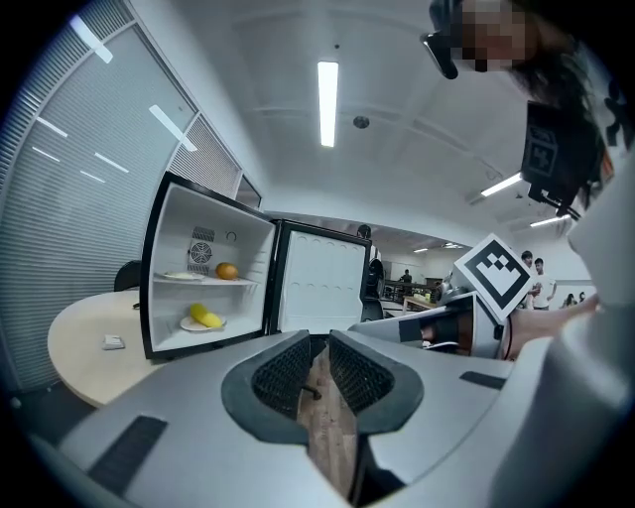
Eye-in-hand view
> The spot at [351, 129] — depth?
about 182.3 cm
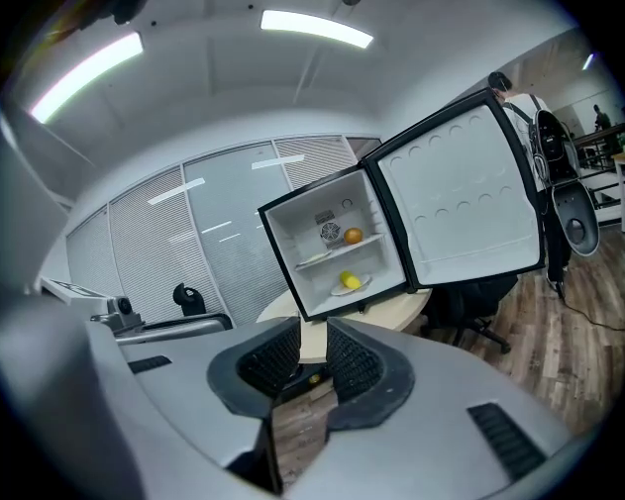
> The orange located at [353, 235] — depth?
about 55.5 cm
